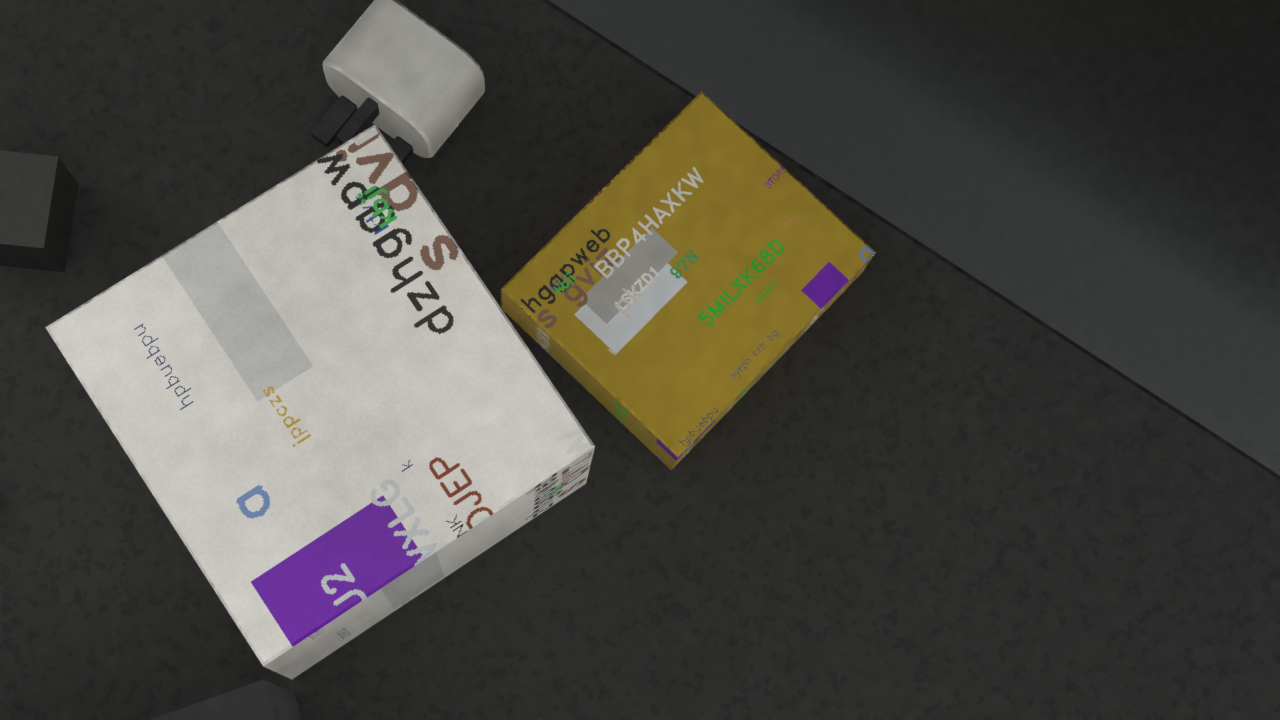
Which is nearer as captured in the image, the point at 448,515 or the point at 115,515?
the point at 448,515

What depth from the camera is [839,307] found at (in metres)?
0.63

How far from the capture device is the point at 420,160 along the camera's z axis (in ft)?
2.06

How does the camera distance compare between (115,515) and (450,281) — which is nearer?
(450,281)

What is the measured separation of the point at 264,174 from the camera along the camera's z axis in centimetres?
62.4

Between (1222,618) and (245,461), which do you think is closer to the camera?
(245,461)

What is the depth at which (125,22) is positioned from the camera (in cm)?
63.1

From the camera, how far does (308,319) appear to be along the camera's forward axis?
1.779 ft

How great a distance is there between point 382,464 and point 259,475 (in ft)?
0.11

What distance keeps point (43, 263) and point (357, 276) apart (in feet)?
0.39

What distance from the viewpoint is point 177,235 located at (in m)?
0.62

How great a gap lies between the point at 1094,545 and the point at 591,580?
15.7 cm

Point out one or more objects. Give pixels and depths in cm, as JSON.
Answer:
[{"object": "plug", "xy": [398, 82], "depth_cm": 59.9}]

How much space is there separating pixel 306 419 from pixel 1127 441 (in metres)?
0.26

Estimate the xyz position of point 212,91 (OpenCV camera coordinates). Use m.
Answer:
(-0.136, -0.085, 0.628)

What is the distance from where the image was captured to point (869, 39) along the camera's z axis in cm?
61.9

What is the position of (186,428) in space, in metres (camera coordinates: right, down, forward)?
(-0.122, 0.018, 0.534)

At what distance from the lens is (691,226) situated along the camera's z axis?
60.1cm
